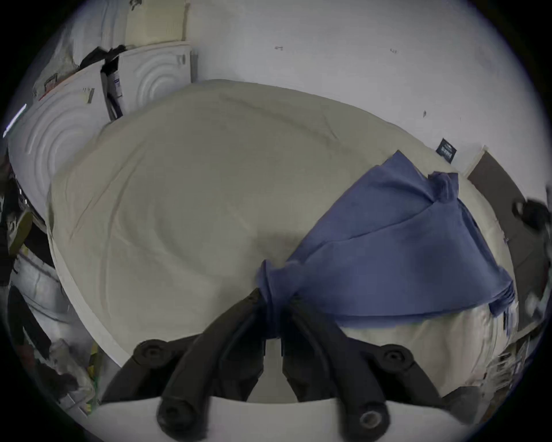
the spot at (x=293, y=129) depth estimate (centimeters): 29
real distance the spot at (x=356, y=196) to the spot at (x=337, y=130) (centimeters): 24
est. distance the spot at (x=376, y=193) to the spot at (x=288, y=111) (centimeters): 32
